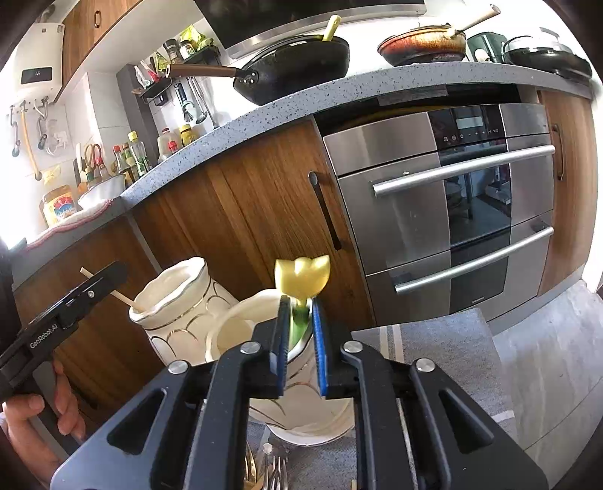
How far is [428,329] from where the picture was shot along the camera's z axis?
20.6cm

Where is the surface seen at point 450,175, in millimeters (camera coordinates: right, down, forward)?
(252, -120, 314)

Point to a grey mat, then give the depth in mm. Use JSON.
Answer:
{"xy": [433, 339], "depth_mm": 191}

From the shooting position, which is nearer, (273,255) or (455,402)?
(455,402)

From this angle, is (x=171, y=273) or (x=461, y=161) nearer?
(x=171, y=273)

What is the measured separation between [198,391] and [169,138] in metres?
1.037

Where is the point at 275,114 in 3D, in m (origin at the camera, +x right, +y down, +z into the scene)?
(-0.036, -0.207, 0.319)

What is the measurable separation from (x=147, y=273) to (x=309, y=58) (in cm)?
64.9

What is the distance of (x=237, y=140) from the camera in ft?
1.123

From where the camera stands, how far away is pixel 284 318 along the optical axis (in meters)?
0.100

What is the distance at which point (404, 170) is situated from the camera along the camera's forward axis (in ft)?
1.189

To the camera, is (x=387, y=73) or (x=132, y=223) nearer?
(x=387, y=73)

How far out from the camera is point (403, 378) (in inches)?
2.62

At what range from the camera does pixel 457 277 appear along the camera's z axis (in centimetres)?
44.6

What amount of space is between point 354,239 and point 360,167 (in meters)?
0.138

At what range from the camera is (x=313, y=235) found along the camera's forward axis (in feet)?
1.430

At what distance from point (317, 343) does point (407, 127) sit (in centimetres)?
38.7

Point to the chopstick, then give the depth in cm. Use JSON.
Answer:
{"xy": [124, 298], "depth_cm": 14.5}

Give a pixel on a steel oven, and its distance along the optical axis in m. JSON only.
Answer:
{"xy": [452, 211], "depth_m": 0.382}

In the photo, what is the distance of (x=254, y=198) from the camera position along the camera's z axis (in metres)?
0.415
